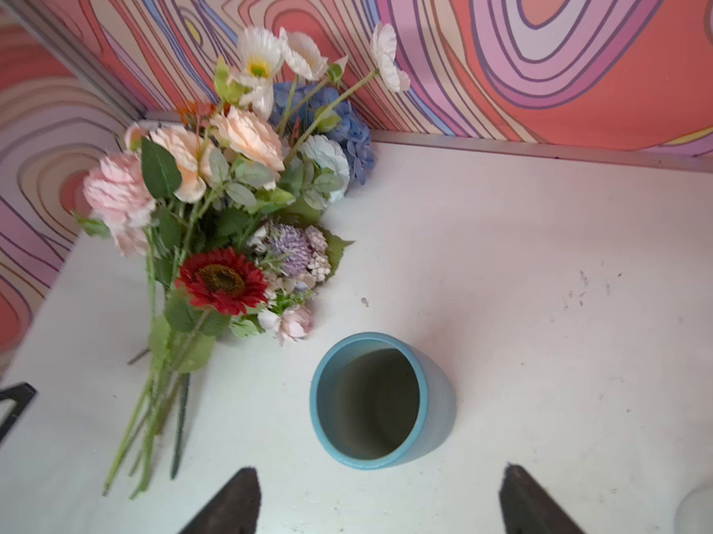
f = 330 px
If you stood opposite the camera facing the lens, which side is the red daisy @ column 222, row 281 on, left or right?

Right

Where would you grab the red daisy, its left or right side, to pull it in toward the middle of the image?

Right

